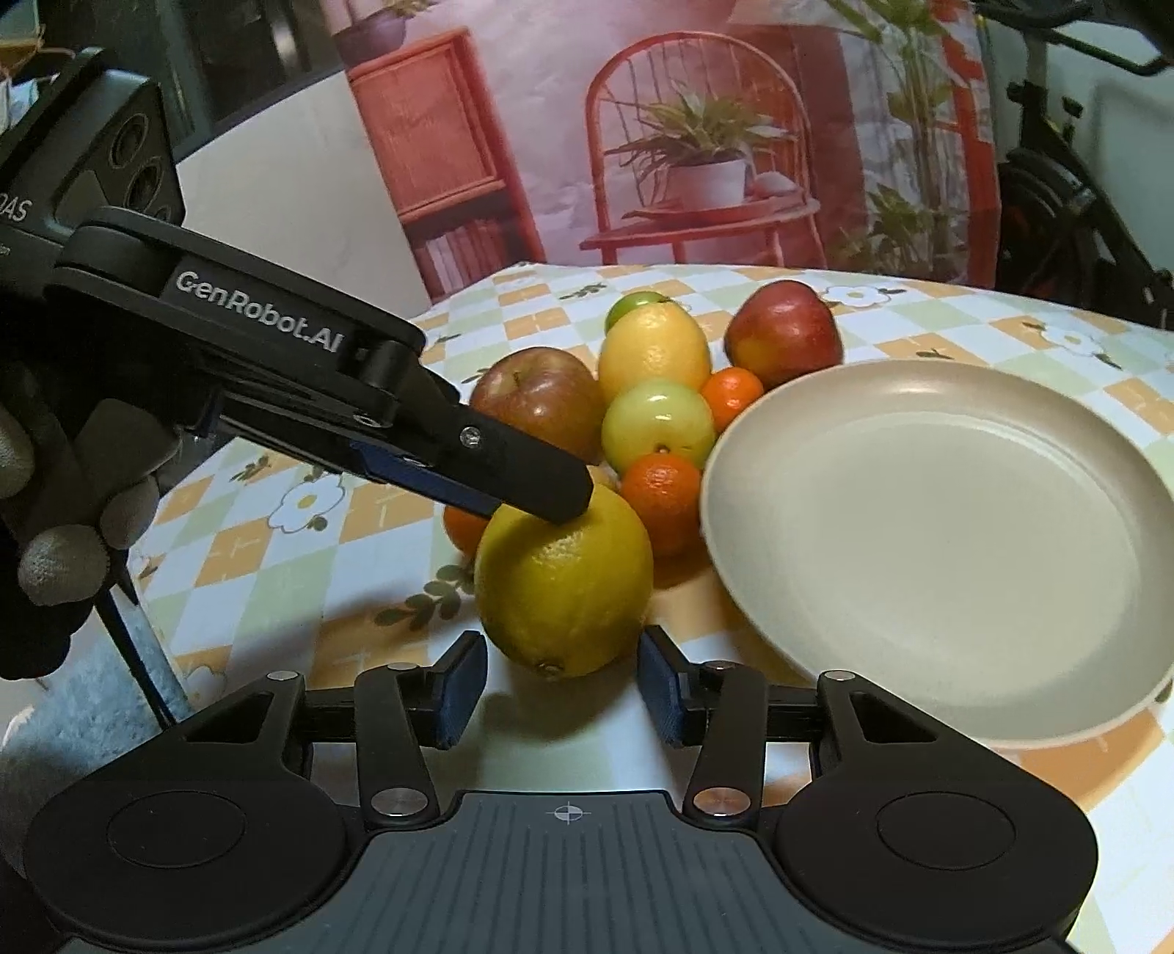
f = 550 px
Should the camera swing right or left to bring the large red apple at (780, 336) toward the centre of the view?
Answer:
right
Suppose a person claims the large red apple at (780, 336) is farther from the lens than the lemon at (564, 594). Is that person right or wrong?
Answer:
right
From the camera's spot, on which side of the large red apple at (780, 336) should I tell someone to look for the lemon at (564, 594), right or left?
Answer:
left
